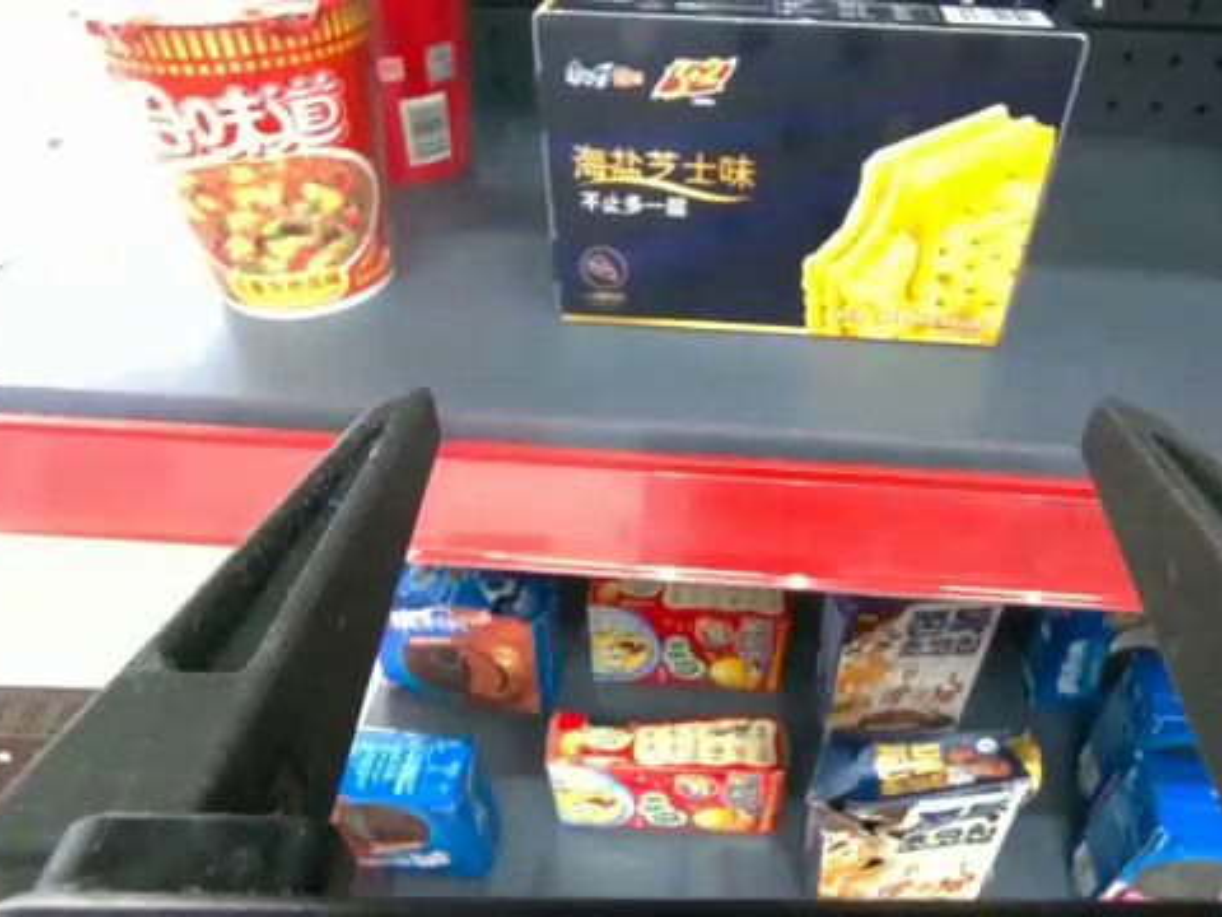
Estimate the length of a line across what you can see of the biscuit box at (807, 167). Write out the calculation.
Physical span: about 14.9 cm
Edges: (547, 155), (1045, 178)
Apparent span = sqrt((1045 - 547)^2 + (178 - 155)^2) = 499 px
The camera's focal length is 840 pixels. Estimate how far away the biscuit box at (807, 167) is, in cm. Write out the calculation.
Distance = focal length * physical span / apparent span = 840 * 14.9 / 499 = 25.1 cm
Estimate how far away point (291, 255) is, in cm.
27.9
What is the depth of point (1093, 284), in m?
0.32
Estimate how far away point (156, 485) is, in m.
0.26
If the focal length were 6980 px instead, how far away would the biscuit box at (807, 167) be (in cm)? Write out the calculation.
Distance = focal length * physical span / apparent span = 6980 * 14.9 / 499 = 208.4 cm
